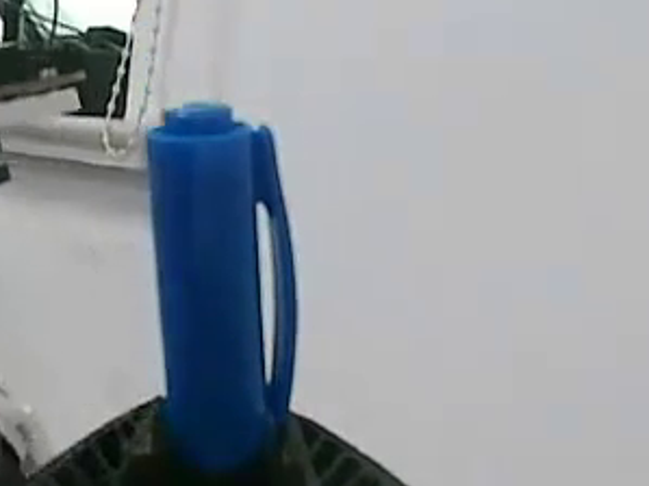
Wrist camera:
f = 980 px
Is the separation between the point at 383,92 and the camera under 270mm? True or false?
False.
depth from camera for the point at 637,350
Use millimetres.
466mm.
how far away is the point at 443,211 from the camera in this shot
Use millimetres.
521mm.
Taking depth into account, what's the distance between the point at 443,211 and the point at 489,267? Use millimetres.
39mm.
